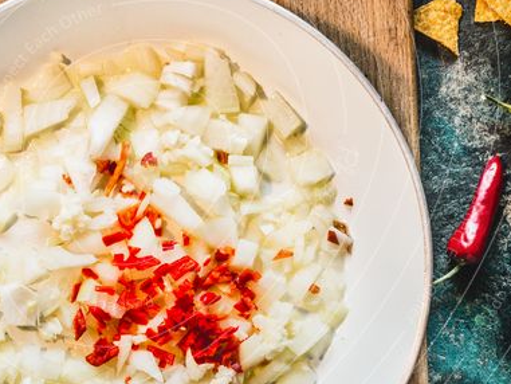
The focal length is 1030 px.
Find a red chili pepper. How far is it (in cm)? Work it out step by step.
Location: (476, 219)
Edge pixels: (440, 282), (499, 157)
Span in the image = √((499 - 440)² + (282 - 157)²) = 138 px
Real span ≈ 6.7 cm
Depth = focal length · real span / span in the image = 1030 · 6.7 / 138 = 50.0 cm
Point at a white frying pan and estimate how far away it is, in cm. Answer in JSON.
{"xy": [345, 375], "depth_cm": 47.9}
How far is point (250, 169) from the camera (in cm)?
46.9
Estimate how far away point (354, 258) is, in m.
0.485
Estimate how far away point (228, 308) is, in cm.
46.3
